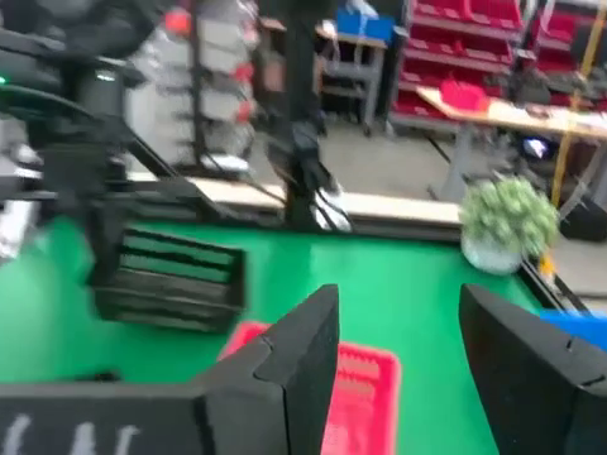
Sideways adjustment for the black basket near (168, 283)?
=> Left: 21.7cm
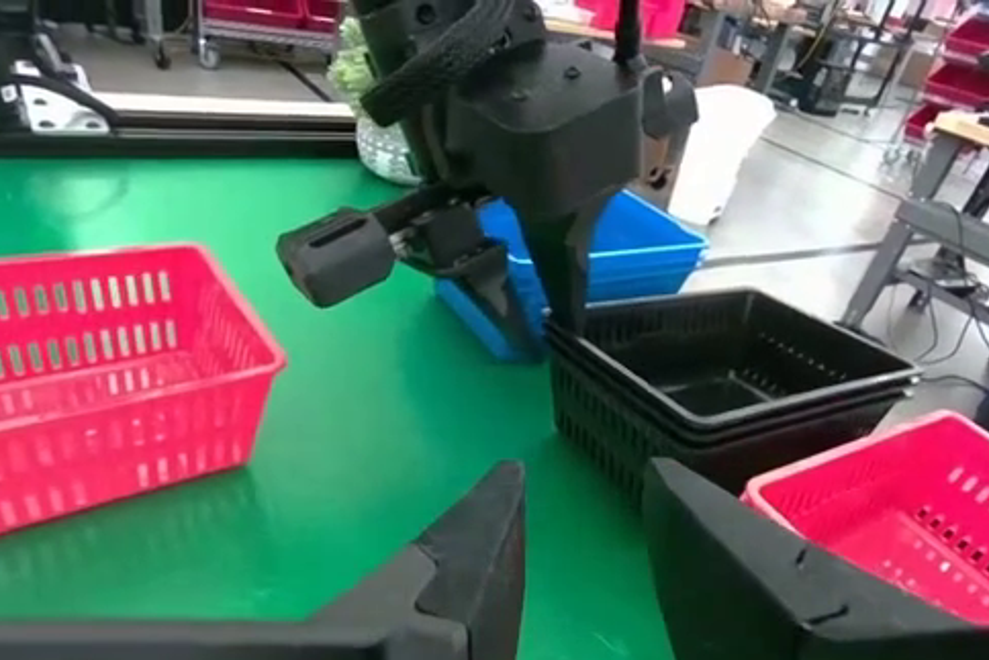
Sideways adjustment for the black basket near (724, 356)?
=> Right: 11.1cm
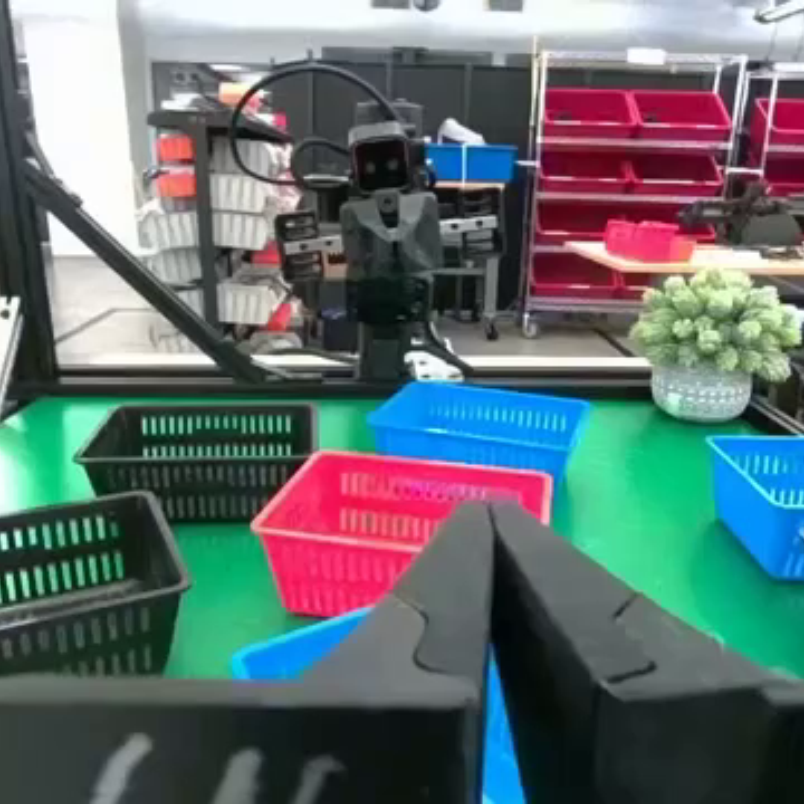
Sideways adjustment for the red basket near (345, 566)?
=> Left: 4.5cm
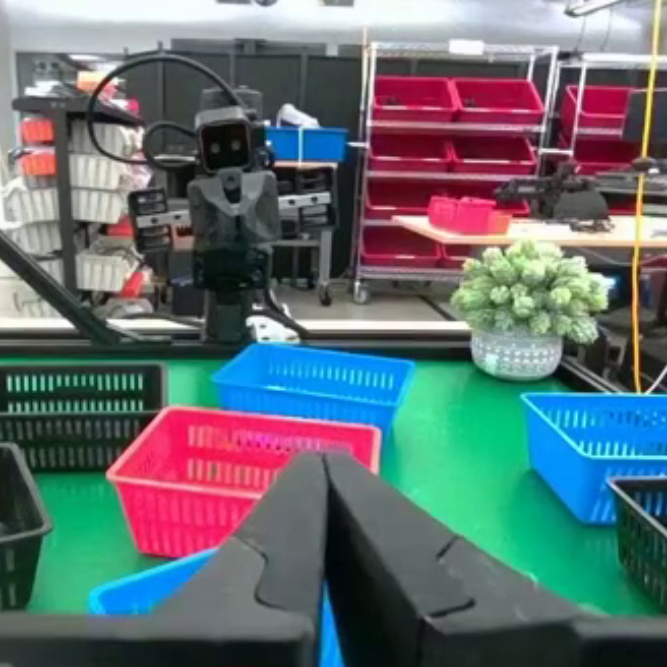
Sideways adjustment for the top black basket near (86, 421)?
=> Left: 12.9cm
